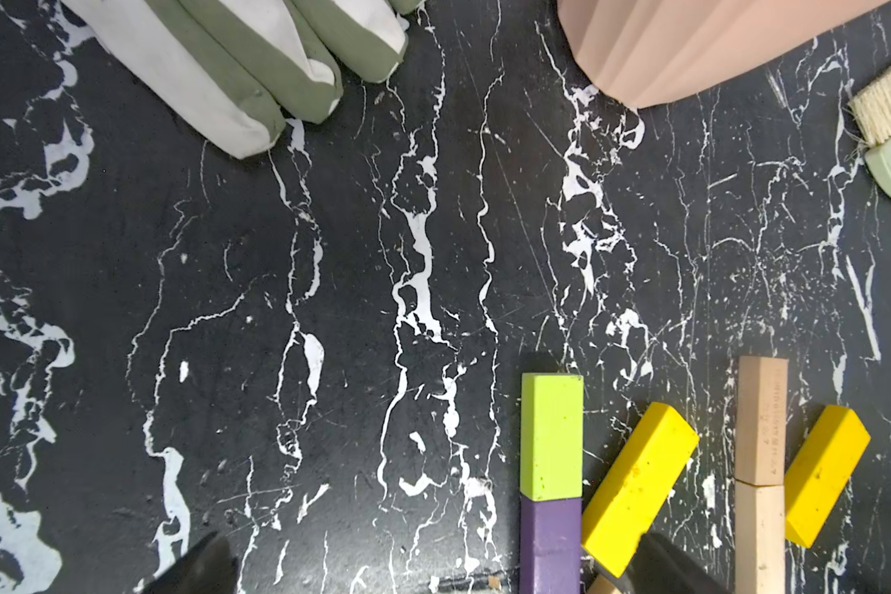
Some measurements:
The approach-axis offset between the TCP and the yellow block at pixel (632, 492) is 10.1 centimetres.
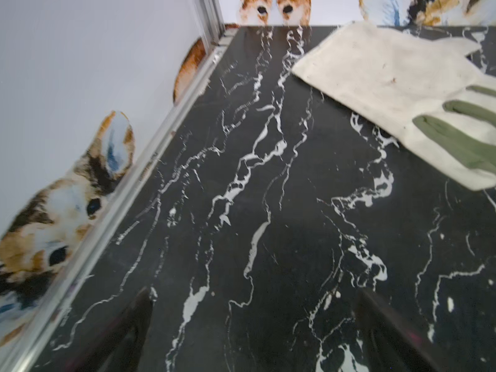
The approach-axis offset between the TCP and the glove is 13.3 centimetres.
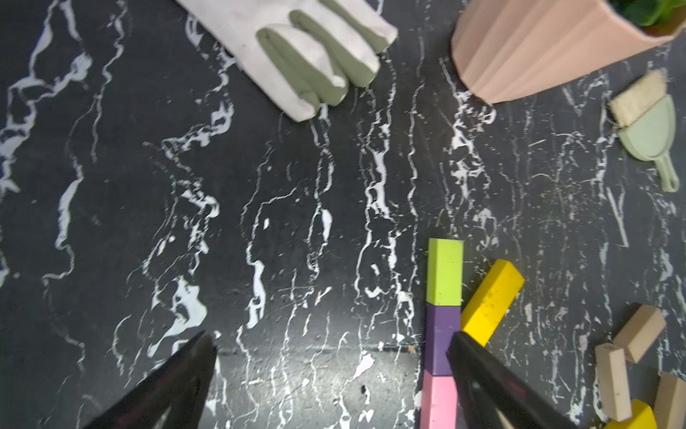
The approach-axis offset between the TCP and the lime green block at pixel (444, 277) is 11.9 centimetres.
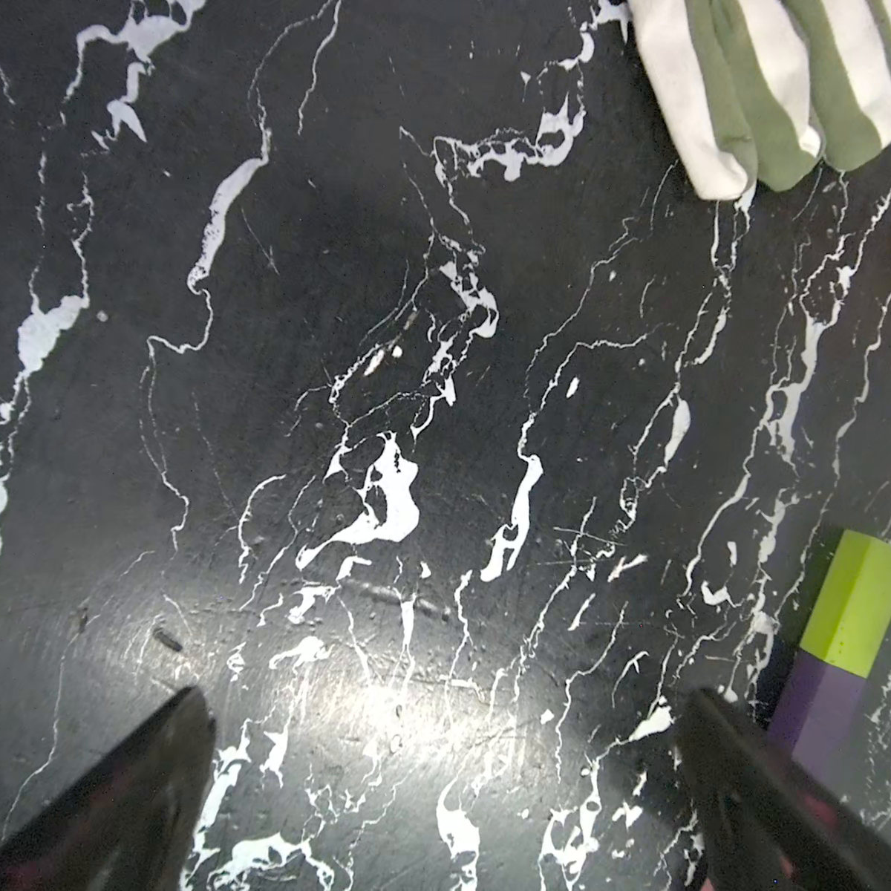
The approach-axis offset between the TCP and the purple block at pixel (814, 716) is 9.2 centimetres.
